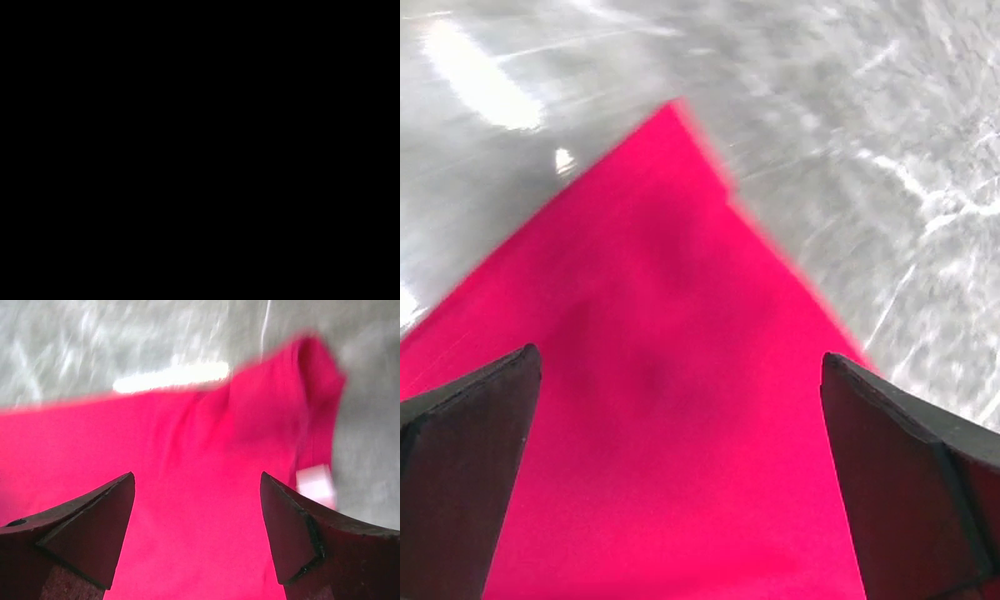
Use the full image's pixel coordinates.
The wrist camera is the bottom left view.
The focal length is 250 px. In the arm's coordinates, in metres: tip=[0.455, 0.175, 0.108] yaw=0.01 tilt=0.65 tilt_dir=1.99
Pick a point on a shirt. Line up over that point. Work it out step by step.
Shirt: at (187, 457)
Spot straight below the gripper: (227, 444)
Error right in the picture ~ -0.038 m
Error up in the picture ~ -0.016 m
Picture right, in the arm's axes = (cos(yaw), sin(yaw)) = (cos(0.01), sin(0.01)) = (1.000, 0.010)
Picture up, in the arm's axes = (-sin(yaw), cos(yaw)) = (-0.010, 1.000)
Move = error right * picture right + error up * picture up = -0.038 * (1.000, 0.010) + (-0.016) * (-0.010, 1.000) = (-0.038, -0.016) m
Target = tip + move = (0.455, 0.175) + (-0.038, -0.016) = (0.417, 0.159) m
Distance to move = sqrt((-0.038)**2 + (-0.016)**2) = 0.041 m
Lined up to begin with (within 0.02 m)? 0.041 >= 0.02, so no
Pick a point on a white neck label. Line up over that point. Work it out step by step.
White neck label: at (315, 481)
Spot straight below the gripper: (227, 444)
Error right in the picture ~ 0.078 m
Error up in the picture ~ -0.025 m
Picture right, in the arm's axes = (cos(yaw), sin(yaw)) = (cos(0.01), sin(0.01)) = (1.000, 0.010)
Picture up, in the arm's axes = (-sin(yaw), cos(yaw)) = (-0.010, 1.000)
Move = error right * picture right + error up * picture up = 0.078 * (1.000, 0.010) + (-0.025) * (-0.010, 1.000) = (0.078, -0.024) m
Target = tip + move = (0.455, 0.175) + (0.078, -0.024) = (0.533, 0.151) m
Distance to move = sqrt(0.078**2 + (-0.024)**2) = 0.082 m
Lined up to begin with (within 0.02 m)? 0.082 >= 0.02, so no
